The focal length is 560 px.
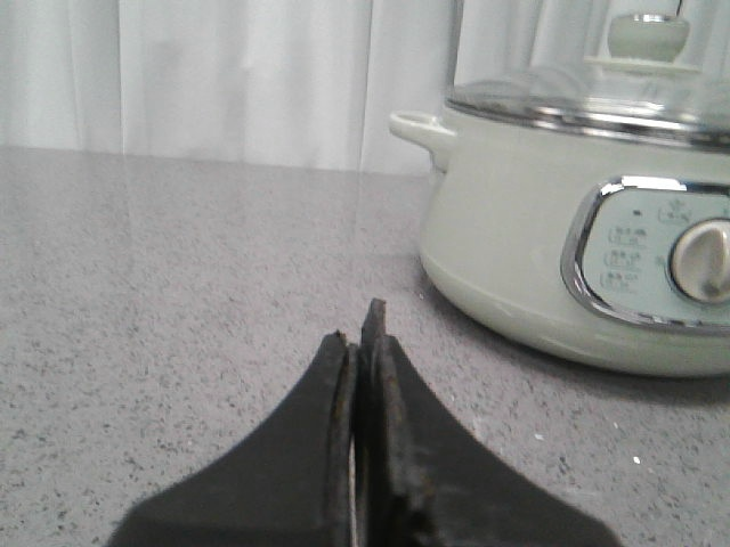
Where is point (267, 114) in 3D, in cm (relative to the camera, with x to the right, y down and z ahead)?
(-13.4, -18.2, 76.1)

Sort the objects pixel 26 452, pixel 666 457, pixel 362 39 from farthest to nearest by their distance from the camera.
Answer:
pixel 362 39 > pixel 666 457 > pixel 26 452

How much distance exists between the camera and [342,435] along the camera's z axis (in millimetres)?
90

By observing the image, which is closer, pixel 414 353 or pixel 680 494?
pixel 680 494

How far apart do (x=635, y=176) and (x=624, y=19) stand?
13.7 centimetres

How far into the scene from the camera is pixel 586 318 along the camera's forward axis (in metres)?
0.292

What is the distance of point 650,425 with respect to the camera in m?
0.274

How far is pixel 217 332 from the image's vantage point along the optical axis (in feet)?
1.079

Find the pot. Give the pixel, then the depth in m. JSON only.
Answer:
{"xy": [593, 252], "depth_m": 0.277}

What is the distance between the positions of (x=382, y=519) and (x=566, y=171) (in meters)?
0.241

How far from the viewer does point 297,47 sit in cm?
73.0

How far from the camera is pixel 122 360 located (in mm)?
293

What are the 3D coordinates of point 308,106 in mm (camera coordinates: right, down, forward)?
(-78, -192, 759)

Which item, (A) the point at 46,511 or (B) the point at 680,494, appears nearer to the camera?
(A) the point at 46,511

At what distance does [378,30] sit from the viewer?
28.29 inches

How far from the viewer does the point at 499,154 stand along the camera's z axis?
0.306 meters

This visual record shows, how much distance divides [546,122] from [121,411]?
0.806 feet

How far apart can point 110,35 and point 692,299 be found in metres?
0.698
